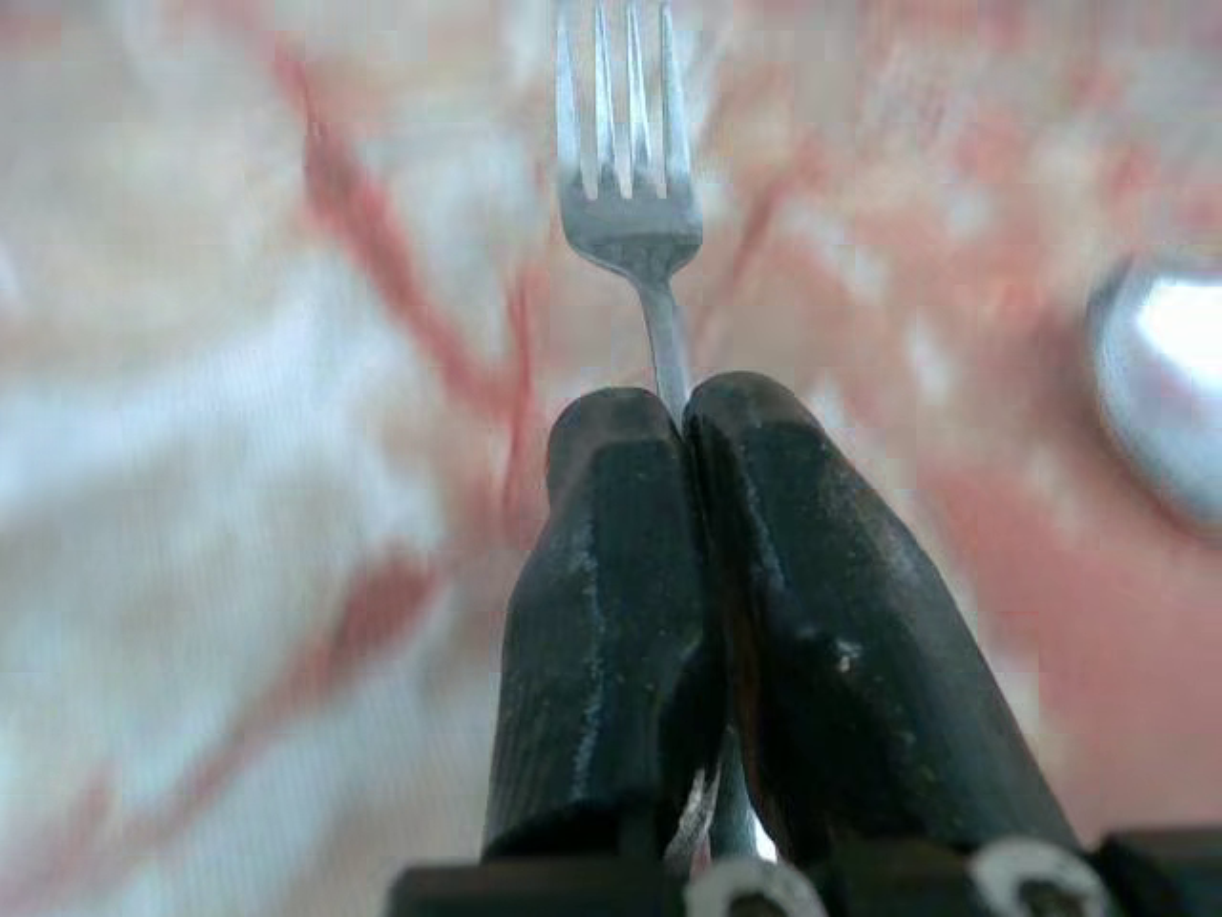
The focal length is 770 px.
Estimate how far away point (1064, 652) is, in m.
0.116
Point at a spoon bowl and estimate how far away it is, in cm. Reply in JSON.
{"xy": [1165, 383], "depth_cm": 12.5}
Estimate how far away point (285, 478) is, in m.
0.145
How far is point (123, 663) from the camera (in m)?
0.122
